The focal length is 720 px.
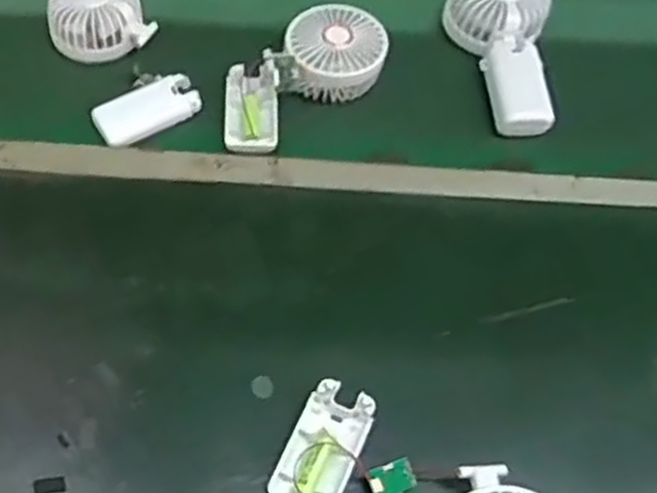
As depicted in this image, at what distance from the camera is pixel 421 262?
58.6cm

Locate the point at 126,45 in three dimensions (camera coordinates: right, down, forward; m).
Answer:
(-0.188, -0.185, 0.671)

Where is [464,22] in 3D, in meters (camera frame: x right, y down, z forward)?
(0.115, -0.202, 0.747)

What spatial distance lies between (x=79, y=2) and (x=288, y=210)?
0.284 m

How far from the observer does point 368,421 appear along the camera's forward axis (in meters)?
0.511

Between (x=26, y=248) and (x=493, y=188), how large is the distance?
38.0cm

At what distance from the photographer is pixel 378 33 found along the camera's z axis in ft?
2.279

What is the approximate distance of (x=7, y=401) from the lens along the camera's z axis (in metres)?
0.482

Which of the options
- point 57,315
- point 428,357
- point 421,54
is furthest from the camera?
point 421,54

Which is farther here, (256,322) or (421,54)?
(421,54)

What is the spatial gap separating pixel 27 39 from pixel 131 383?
36.7cm

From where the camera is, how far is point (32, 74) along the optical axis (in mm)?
670

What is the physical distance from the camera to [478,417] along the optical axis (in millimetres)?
550

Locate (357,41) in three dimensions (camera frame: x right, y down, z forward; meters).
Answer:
(0.019, -0.178, 0.691)

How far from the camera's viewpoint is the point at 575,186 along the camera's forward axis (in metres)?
0.667

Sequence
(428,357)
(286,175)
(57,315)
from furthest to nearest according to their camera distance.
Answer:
(286,175) → (428,357) → (57,315)

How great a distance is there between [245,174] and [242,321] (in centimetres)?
14.0

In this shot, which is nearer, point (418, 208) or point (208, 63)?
point (418, 208)

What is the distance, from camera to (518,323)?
585mm

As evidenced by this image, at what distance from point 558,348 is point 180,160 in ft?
1.090

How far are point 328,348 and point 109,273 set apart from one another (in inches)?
6.93

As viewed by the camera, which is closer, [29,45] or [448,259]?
[448,259]

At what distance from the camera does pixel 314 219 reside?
1.903 feet
